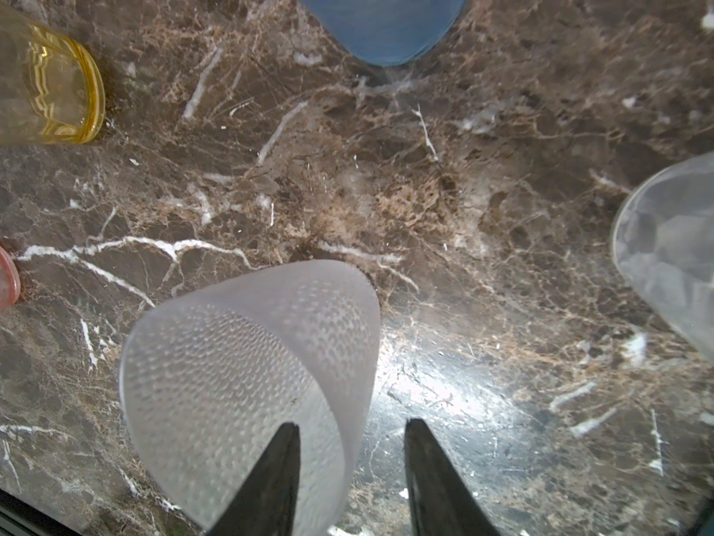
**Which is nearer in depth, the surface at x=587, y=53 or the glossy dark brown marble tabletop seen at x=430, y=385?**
surface at x=587, y=53

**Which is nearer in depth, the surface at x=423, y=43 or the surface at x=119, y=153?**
surface at x=423, y=43

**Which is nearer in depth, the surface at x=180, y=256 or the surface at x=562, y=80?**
surface at x=562, y=80

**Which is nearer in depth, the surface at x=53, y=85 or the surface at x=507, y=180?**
surface at x=507, y=180

